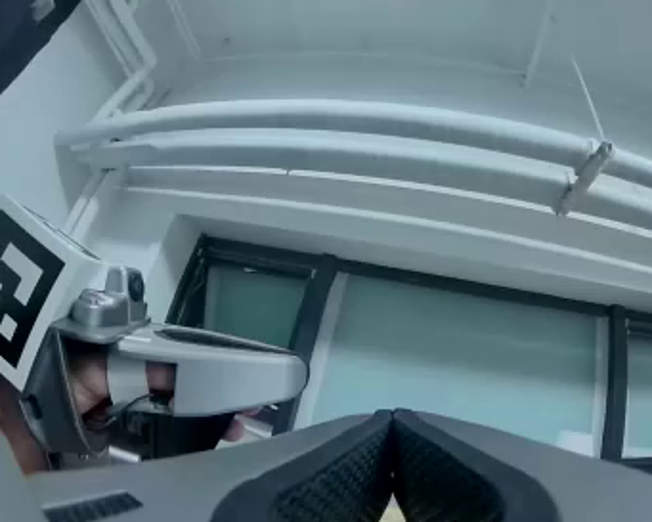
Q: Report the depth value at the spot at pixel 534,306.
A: about 4.2 feet
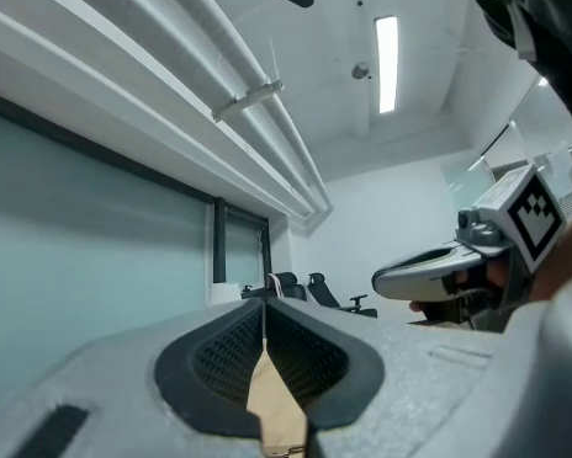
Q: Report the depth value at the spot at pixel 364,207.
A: about 9.2 feet
